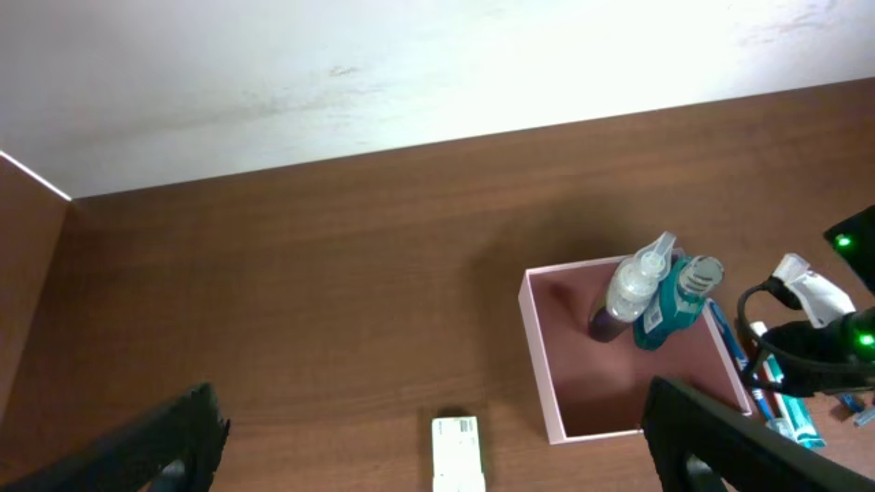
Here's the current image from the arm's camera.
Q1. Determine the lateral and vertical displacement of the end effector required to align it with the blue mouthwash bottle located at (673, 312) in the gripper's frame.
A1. Right: 24.5cm / down: 19.3cm.

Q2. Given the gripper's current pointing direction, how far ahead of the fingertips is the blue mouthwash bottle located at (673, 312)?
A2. Roughly 31.6cm.

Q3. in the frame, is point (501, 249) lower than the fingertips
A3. No.

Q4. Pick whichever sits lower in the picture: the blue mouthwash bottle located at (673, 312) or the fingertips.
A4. The fingertips.

